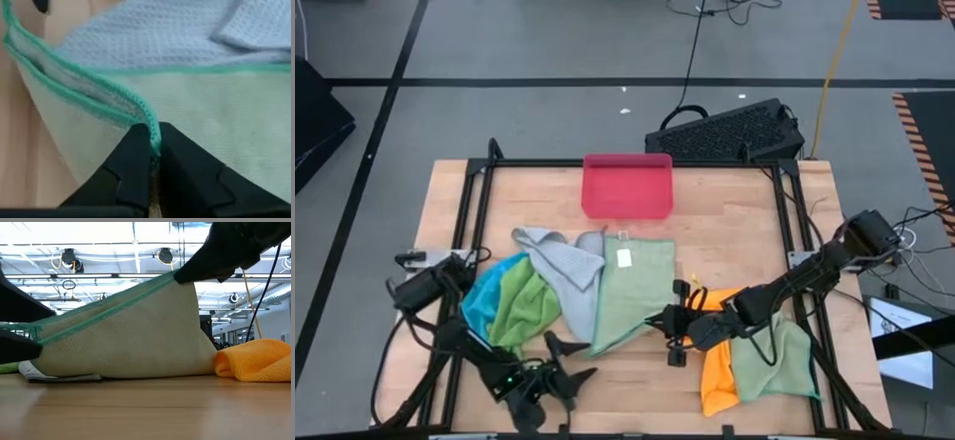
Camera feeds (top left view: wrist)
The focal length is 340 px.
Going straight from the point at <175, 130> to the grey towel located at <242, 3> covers 10 inches.
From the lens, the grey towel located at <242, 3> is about 13 inches away.
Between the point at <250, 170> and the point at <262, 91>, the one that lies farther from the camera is the point at <262, 91>.
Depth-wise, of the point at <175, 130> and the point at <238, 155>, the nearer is the point at <175, 130>.
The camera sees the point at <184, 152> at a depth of 3 inches.
